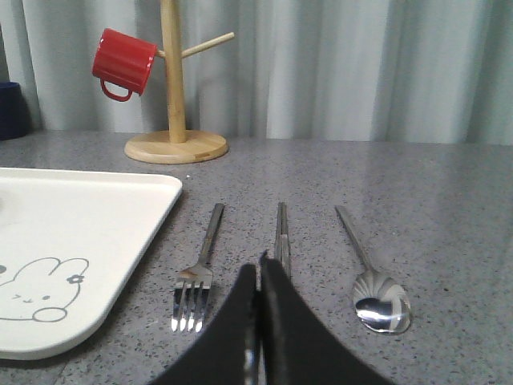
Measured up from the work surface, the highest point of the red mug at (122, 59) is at 155 millimetres.
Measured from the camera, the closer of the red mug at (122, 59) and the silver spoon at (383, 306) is the silver spoon.
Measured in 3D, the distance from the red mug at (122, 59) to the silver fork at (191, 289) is 352 millimetres.
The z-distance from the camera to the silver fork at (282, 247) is 331 millimetres.
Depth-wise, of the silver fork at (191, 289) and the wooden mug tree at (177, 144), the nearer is the silver fork.
